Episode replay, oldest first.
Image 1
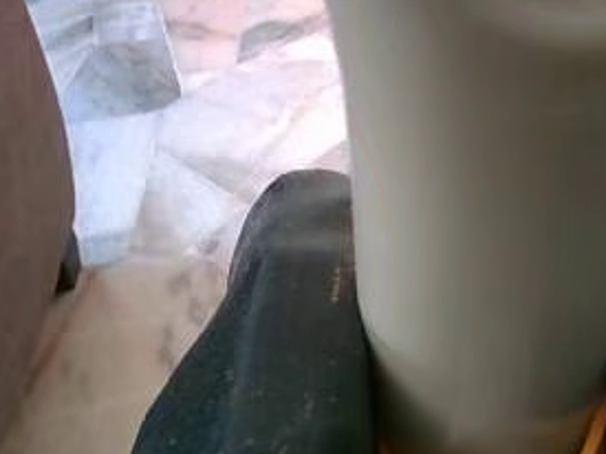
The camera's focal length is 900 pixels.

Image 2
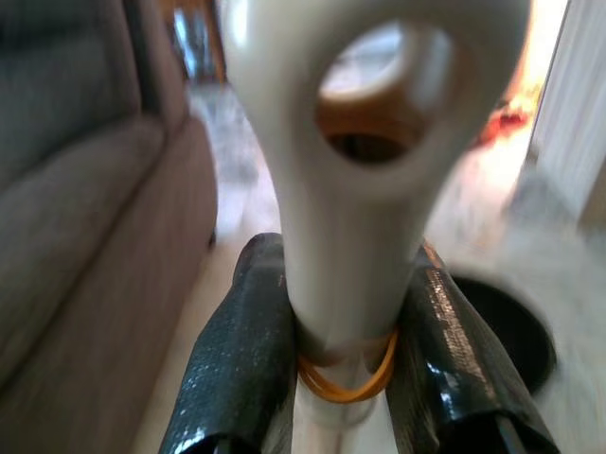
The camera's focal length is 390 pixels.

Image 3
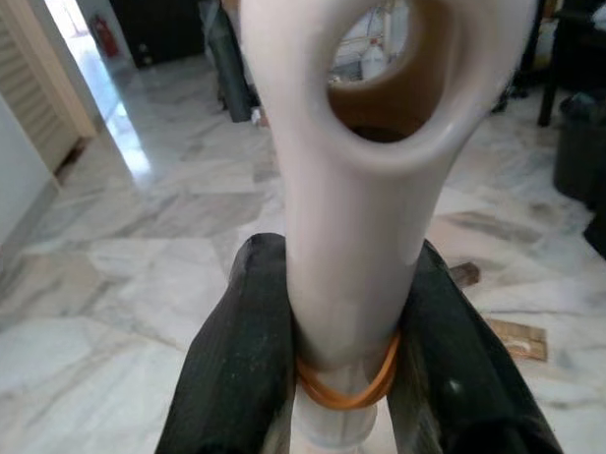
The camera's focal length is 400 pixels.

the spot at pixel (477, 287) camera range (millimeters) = 1082
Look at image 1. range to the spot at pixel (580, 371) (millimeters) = 64
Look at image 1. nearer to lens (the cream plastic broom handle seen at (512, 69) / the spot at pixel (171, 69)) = cream plastic broom handle seen at (512, 69)
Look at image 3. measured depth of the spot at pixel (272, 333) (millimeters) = 60
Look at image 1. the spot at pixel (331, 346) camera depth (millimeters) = 66
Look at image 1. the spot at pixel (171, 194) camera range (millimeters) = 1345
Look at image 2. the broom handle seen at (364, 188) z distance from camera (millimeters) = 67
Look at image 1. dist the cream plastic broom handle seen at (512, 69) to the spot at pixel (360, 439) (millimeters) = 28
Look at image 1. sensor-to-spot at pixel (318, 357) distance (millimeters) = 64
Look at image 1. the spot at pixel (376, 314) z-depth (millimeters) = 66
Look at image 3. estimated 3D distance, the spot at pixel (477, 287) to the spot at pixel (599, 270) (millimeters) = 322
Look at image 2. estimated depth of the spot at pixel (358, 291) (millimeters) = 62
